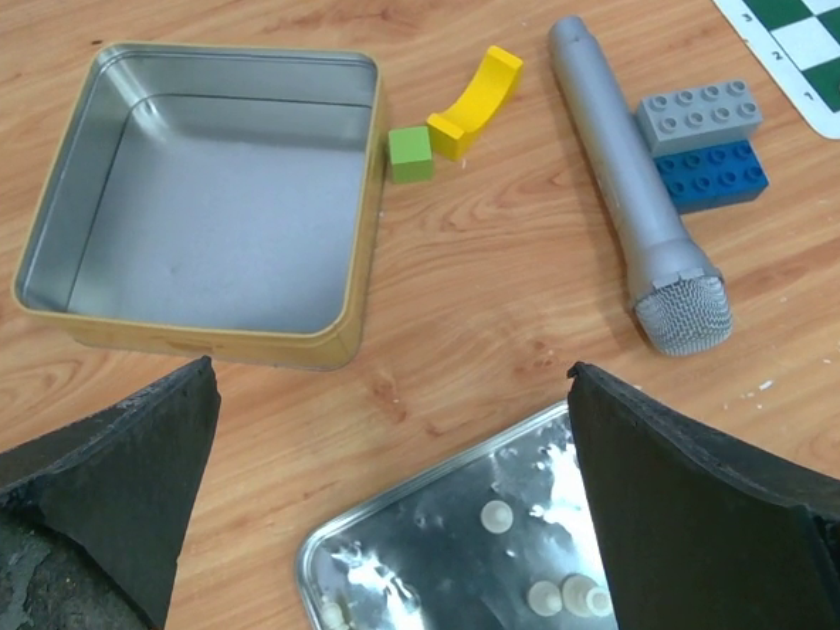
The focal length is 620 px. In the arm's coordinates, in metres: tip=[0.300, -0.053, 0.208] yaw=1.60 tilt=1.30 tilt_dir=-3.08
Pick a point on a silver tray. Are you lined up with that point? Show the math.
Silver tray: at (402, 566)
Where the gripper would land, going straight down: (426, 479)
Offset right in the picture ≈ -0.012 m
Offset up in the picture ≈ -0.043 m
Picture right, in the arm's axes = (cos(yaw), sin(yaw)) = (cos(1.60), sin(1.60)) = (-0.029, 1.000)
Picture up, in the arm's axes = (-sin(yaw), cos(yaw)) = (-1.000, -0.029)
Move = offset right * picture right + offset up * picture up = -0.012 * (-0.029, 1.000) + (-0.043) * (-1.000, -0.029) = (0.043, -0.011) m
New position = tip + move = (0.300, -0.053) + (0.043, -0.011) = (0.343, -0.064) m
Distance to move = sqrt(0.043^2 + (-0.011)^2) = 0.044 m
Lined up (within 0.02 m)? 0.044 >= 0.02, so no
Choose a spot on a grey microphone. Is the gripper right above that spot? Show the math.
Grey microphone: at (677, 284)
Where the gripper would land, going straight down: (426, 479)
Offset right in the picture ≈ 0.132 m
Offset up in the picture ≈ 0.091 m
Picture right, in the arm's axes = (cos(yaw), sin(yaw)) = (cos(1.60), sin(1.60)) = (-0.029, 1.000)
Picture up, in the arm's axes = (-sin(yaw), cos(yaw)) = (-1.000, -0.029)
Move = offset right * picture right + offset up * picture up = 0.132 * (-0.029, 1.000) + 0.091 * (-1.000, -0.029) = (-0.095, 0.129) m
New position = tip + move = (0.300, -0.053) + (-0.095, 0.129) = (0.205, 0.076) m
Distance to move = sqrt((-0.095)^2 + 0.129^2) = 0.160 m
Lined up (within 0.02 m)? 0.160 >= 0.02, so no
